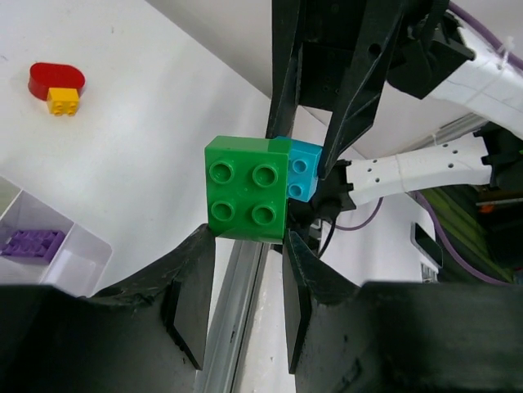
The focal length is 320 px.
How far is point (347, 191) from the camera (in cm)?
51.6
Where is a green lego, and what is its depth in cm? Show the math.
Pixel: (246, 168)
Opposite edges: (242, 239), (249, 137)
Size in the image = √((249 - 242)² + (239 - 137)²) = 102 px
True size ≈ 4.2 cm
Depth = focal length · true size / size in the image = 320 · 4.2 / 102 = 13.2 cm
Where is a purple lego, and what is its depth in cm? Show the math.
Pixel: (38, 245)
Opposite edges: (30, 257), (34, 230)
Size in the image = √((34 - 30)² + (257 - 230)²) = 27 px
True size ≈ 2.9 cm
Depth = focal length · true size / size in the image = 320 · 2.9 / 27 = 34.4 cm
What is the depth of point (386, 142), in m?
0.83
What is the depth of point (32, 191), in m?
0.38
